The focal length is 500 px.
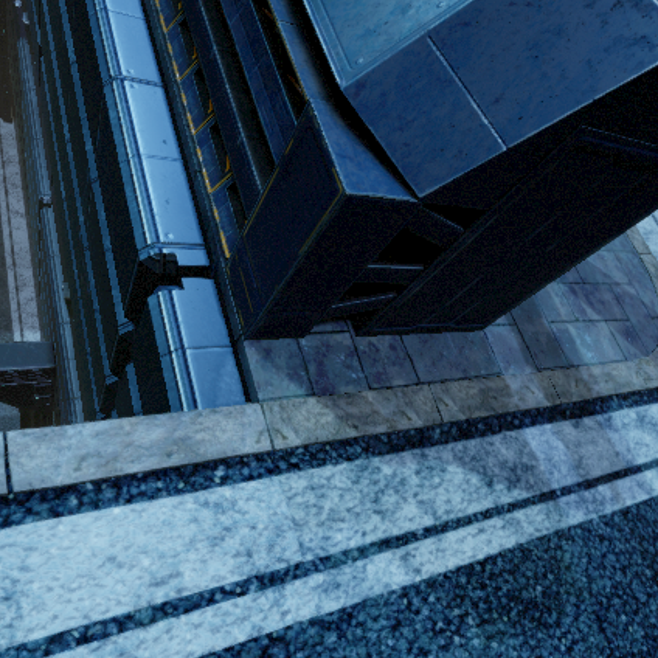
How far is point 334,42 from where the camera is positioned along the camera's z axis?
90.2 inches

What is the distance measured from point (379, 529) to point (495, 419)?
1370 millimetres

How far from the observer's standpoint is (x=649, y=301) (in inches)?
220

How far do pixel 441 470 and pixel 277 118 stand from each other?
2.21 metres

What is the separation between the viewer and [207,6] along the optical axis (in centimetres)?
328

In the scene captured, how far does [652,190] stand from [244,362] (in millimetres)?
2291

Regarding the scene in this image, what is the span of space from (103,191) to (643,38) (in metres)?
3.53

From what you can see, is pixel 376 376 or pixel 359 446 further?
pixel 376 376

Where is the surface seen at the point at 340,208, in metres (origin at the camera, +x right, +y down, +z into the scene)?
(0.03, -0.47, 2.10)

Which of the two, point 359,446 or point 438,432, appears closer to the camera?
point 359,446

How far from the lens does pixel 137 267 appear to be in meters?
3.18

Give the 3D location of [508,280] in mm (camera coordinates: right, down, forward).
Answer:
(1085, -273, 3265)

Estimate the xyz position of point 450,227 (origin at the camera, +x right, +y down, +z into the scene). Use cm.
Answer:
(56, -46, 252)

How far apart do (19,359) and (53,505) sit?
8.36 metres

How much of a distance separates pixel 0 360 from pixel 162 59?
7310mm

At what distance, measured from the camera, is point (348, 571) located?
2448 mm

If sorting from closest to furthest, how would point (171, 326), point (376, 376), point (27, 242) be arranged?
point (171, 326), point (376, 376), point (27, 242)

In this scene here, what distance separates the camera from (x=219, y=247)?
3147mm

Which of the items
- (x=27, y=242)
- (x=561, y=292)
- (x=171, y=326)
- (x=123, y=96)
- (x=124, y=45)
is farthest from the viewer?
(x=27, y=242)

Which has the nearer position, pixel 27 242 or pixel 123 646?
pixel 123 646

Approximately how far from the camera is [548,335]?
4.40 meters

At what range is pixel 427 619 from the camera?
2.53m

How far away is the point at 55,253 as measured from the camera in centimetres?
931
